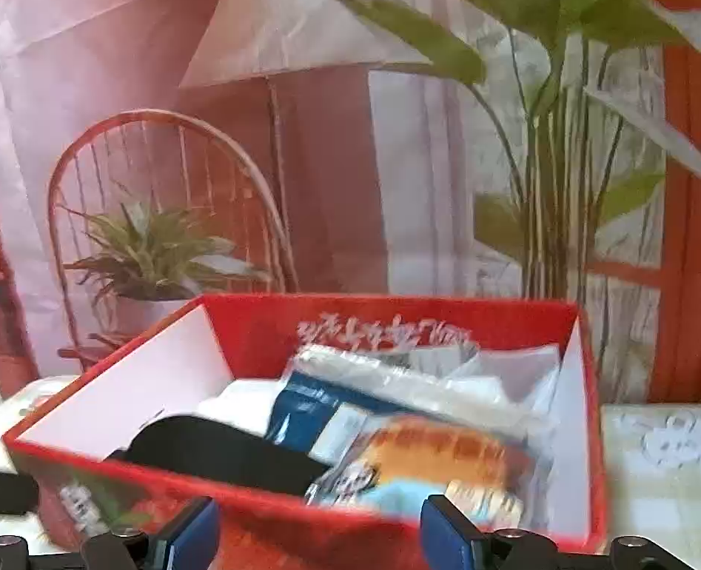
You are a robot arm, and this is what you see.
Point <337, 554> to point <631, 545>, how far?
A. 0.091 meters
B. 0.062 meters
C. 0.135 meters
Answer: C
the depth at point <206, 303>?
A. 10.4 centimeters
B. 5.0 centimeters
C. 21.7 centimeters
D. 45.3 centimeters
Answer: D
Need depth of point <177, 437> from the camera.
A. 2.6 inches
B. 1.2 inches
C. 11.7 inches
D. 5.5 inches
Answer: C
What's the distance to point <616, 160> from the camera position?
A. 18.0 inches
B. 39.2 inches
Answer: A
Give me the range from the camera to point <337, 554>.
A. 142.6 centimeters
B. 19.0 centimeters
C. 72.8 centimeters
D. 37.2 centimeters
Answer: B
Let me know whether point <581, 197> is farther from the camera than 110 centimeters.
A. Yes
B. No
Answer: B
